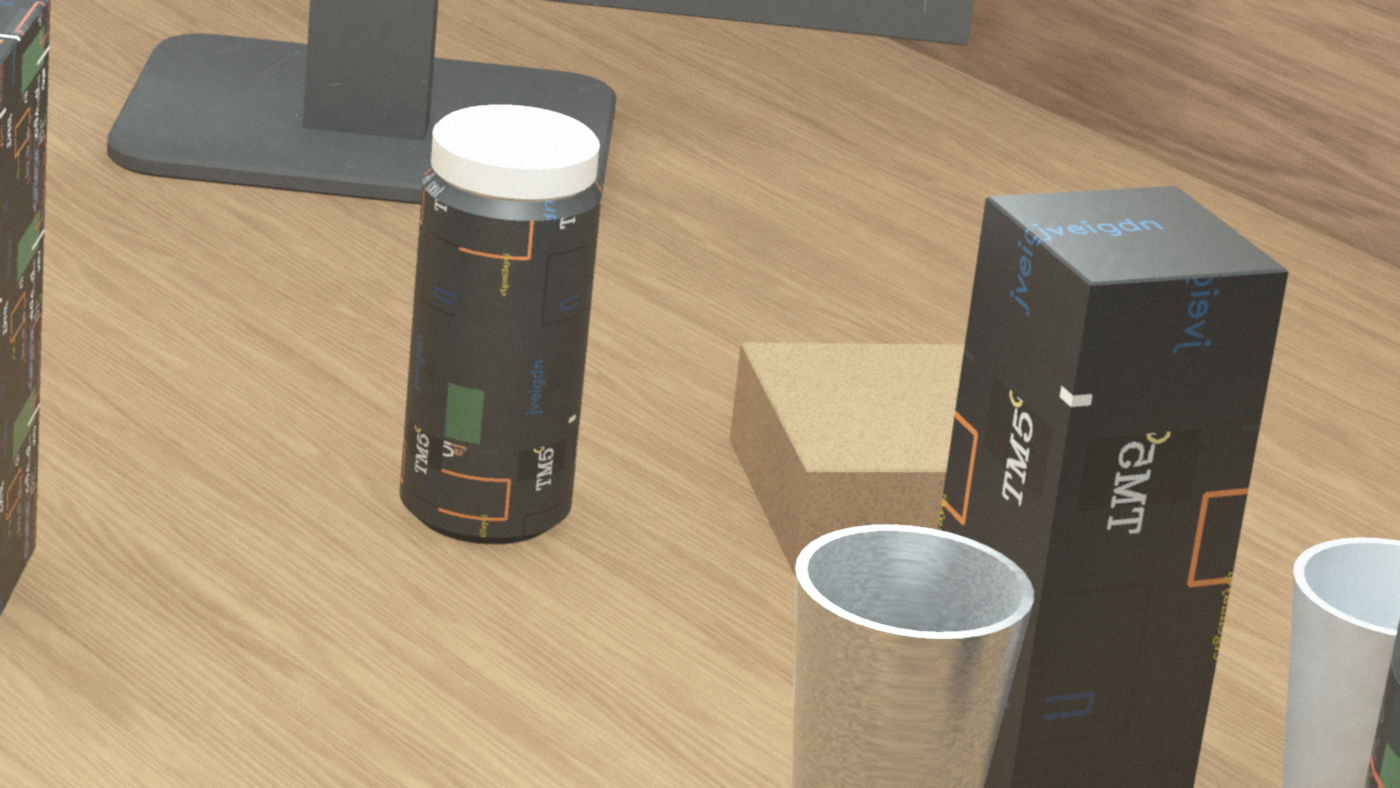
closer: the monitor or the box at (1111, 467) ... The box
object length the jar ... 0.15 metres
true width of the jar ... 0.06 metres
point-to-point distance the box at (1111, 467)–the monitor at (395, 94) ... 0.61 metres
